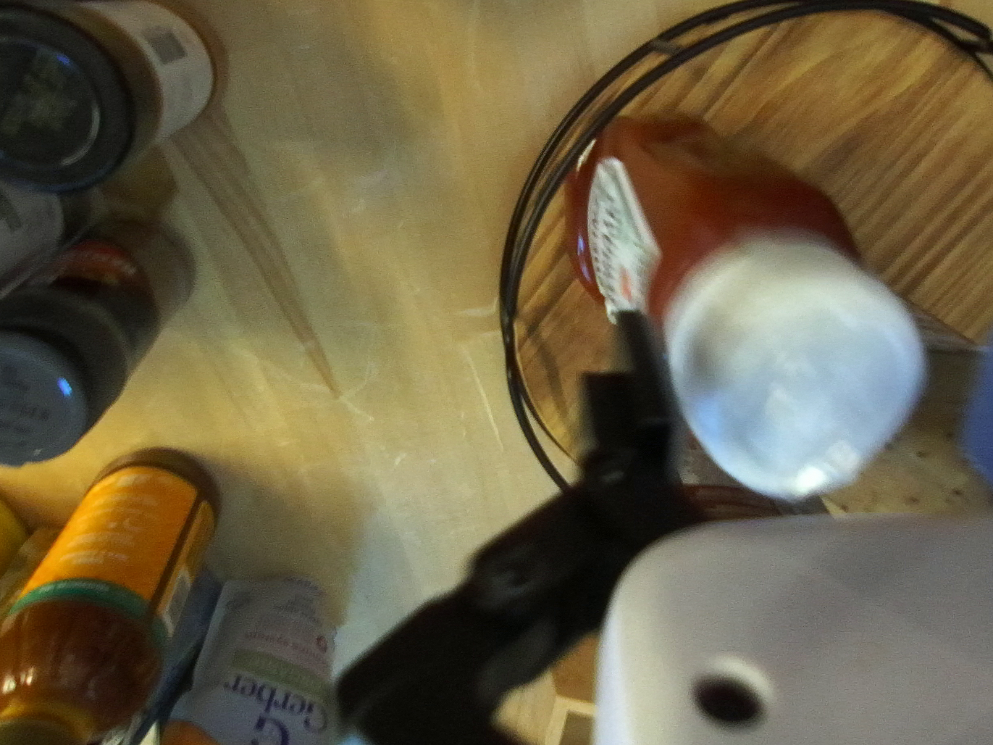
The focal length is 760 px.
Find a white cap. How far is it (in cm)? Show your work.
Location: (794, 343)
Opposite edges: (691, 274), (881, 447)
Apparent size = sqrt((881 - 691)^2 + (447 - 274)^2) = 257 px
Physical size: about 5.6 cm
Distance from the camera = focal length * physical size / apparent size = 760 * 5.6 / 257 = 16.6 cm
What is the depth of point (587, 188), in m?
0.280
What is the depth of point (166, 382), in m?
0.332
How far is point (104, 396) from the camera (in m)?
0.218
